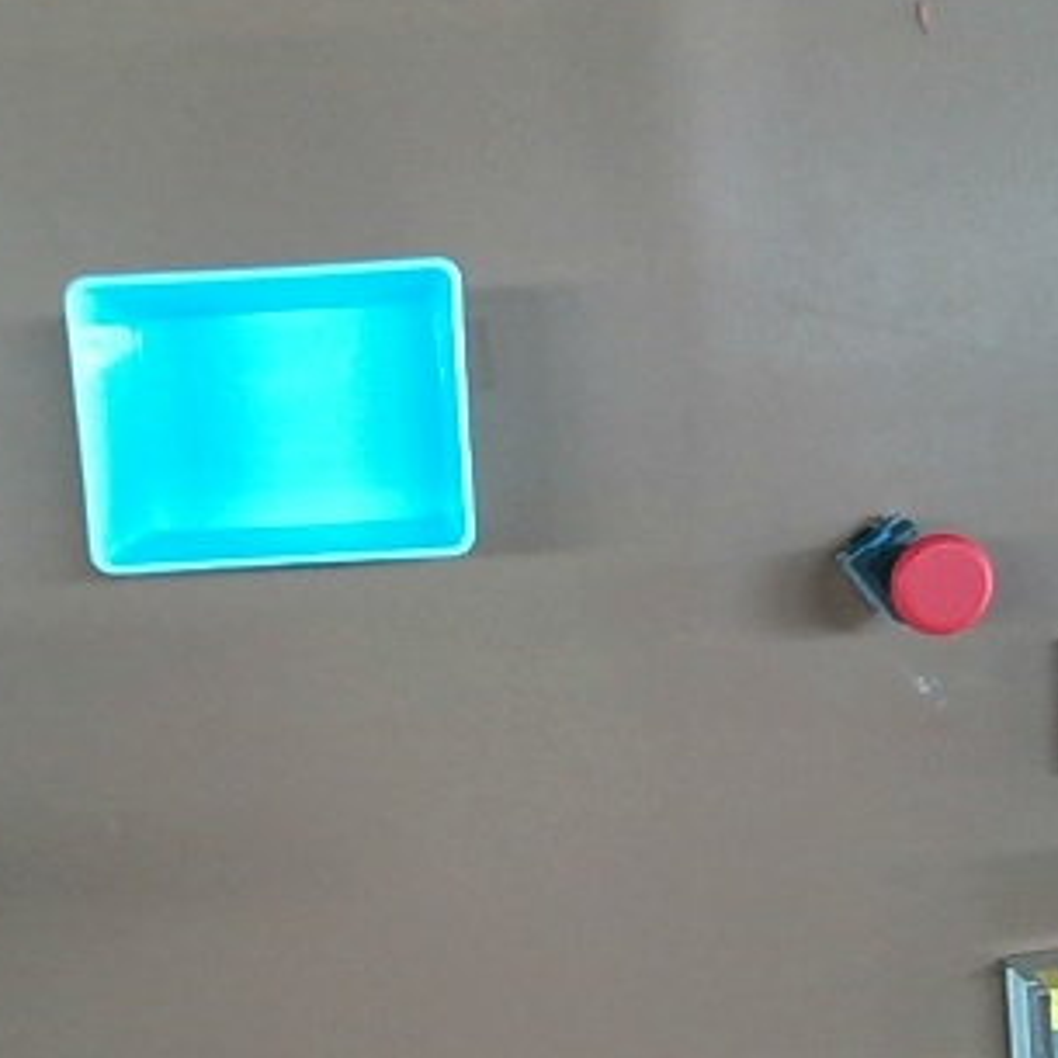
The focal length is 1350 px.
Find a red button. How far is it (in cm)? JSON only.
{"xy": [945, 574], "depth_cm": 50.5}
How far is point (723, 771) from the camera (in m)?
0.59
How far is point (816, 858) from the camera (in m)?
0.60
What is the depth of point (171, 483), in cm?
56.8
